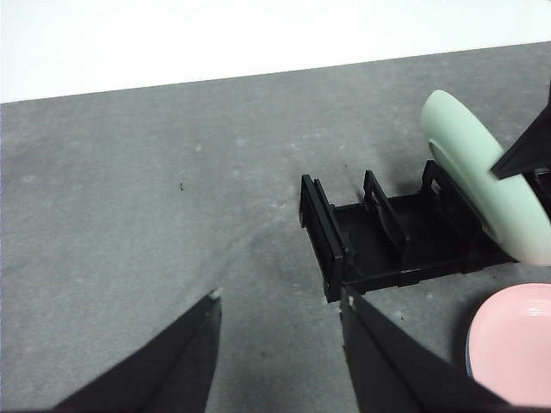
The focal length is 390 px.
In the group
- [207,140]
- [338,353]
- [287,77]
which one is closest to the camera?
[338,353]

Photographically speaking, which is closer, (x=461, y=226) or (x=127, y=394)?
(x=127, y=394)

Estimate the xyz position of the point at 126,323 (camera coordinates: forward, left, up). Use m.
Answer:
(0.403, 0.159, -0.119)

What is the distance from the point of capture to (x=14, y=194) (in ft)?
1.76

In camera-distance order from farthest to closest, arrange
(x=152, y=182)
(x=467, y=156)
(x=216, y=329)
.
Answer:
(x=152, y=182) > (x=467, y=156) > (x=216, y=329)

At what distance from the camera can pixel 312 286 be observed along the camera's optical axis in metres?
0.43

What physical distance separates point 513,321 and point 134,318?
0.39 meters

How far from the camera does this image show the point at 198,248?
0.47 m

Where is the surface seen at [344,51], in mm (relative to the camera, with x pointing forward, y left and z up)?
(763, -122, 304)

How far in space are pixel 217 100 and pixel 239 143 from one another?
0.13 metres

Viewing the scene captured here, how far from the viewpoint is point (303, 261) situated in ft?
1.49

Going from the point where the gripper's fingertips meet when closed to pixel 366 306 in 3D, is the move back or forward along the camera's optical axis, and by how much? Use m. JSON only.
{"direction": "back", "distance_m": 0.018}

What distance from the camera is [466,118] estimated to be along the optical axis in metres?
0.34

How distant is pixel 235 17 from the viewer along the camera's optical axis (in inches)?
26.69

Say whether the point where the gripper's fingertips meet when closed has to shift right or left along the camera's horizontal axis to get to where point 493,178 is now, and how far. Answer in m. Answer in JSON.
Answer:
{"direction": "right", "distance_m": 0.172}

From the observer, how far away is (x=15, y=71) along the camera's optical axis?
0.67m

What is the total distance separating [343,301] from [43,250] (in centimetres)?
46.2

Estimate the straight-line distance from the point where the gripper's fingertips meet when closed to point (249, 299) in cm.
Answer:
30.7

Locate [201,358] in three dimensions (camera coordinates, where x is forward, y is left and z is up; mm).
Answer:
(99, 20, -38)

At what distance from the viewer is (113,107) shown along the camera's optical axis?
68.0 centimetres

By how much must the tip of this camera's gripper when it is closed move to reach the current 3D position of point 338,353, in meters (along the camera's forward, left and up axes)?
(0.257, -0.054, -0.112)

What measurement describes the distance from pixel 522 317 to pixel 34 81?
80.4 centimetres

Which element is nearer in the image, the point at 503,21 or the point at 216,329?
the point at 216,329

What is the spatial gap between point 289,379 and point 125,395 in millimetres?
320

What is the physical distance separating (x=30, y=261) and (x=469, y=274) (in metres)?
0.50

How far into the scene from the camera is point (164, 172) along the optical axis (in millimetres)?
562

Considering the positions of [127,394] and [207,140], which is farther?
[207,140]
